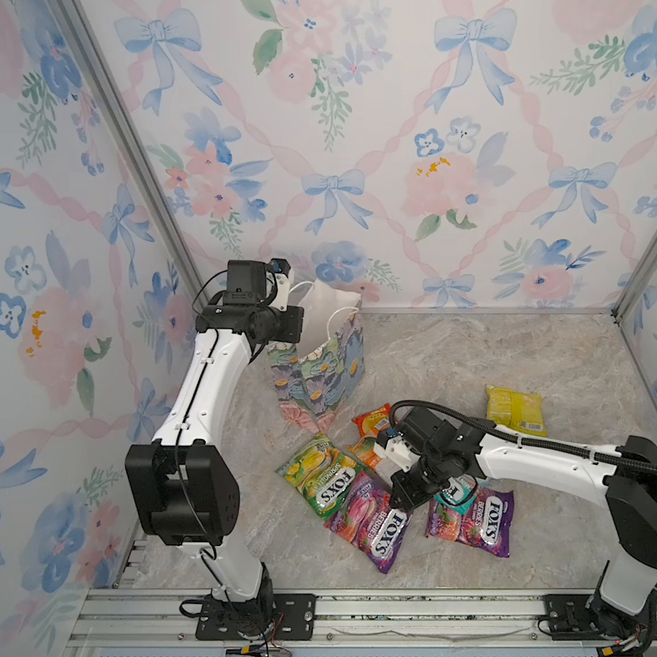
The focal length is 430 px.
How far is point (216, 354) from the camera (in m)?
0.554
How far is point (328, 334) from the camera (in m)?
0.806
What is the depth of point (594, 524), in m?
0.863
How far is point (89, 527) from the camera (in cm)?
76.8
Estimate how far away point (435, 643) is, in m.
0.734
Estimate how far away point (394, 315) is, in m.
1.225
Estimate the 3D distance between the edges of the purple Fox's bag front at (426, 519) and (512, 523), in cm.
16.8
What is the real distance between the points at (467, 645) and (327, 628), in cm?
23.9
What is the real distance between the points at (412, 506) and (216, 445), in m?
0.363
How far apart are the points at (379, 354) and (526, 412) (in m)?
0.395
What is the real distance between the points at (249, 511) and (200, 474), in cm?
47.3
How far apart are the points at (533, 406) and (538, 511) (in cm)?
23.3
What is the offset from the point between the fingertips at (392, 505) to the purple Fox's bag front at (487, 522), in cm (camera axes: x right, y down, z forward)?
18.4, 3.9, 1.7
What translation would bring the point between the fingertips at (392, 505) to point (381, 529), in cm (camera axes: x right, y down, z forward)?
-2.0, 4.0, -1.2
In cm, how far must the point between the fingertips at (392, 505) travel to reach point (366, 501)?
5.0
